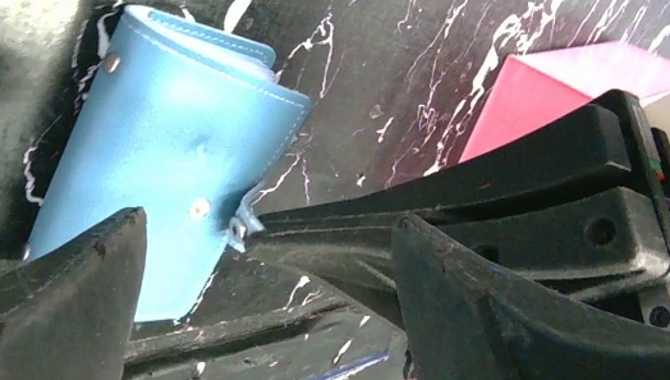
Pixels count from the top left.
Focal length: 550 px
How far into the scene is the spot at 430,211, counting from the camera? Use cm. Round it. Return JSON.
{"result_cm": 18}
How far away does the spot at 443,308 sit from the point where this was shot? Use cm. Round it. Return JSON.
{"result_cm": 11}
Between the spot at 517,97 and the spot at 443,308, what's the distance? Use cm. Round it. Return JSON.
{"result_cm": 28}
Which is nearer to the camera, would you say: the spot at 256,238 or the spot at 517,97? Return JSON.
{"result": "spot at 256,238"}
Say the depth of the spot at 308,160. Use cm. Round it. Return JSON.
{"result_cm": 27}
Can you tell if the spot at 637,209 is more than 8 cm away from the camera? Return JSON.
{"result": true}
